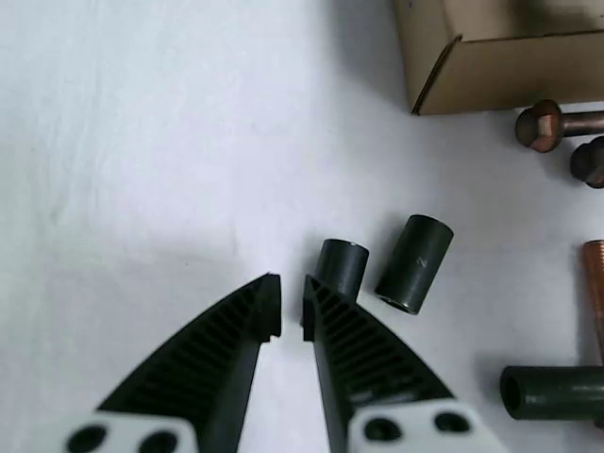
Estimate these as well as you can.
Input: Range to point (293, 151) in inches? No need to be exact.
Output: 7 inches
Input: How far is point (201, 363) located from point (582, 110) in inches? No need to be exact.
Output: 7 inches
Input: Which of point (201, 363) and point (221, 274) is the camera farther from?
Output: point (221, 274)
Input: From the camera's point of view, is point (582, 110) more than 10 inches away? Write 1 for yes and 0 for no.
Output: 0
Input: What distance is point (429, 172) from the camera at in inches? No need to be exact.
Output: 7 inches
